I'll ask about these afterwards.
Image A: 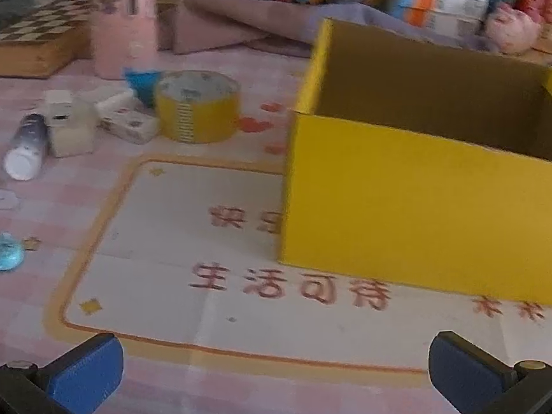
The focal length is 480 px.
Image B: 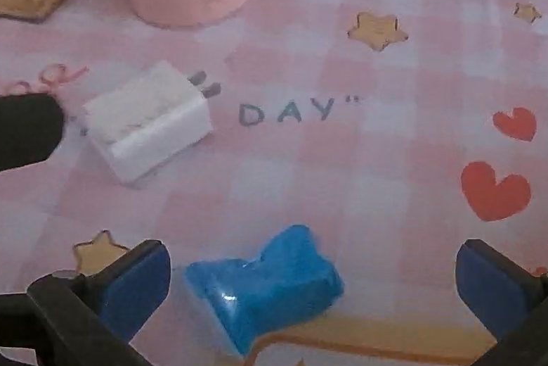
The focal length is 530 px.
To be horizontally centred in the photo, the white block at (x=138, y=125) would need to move right.
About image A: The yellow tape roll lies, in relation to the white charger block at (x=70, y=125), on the right side of it in the image.
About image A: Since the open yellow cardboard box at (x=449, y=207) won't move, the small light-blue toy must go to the right in the image to meet it.
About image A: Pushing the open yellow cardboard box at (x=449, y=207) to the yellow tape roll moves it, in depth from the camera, farther
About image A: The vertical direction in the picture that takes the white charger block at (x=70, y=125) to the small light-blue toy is down.
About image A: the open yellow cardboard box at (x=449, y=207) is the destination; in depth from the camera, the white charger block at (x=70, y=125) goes closer
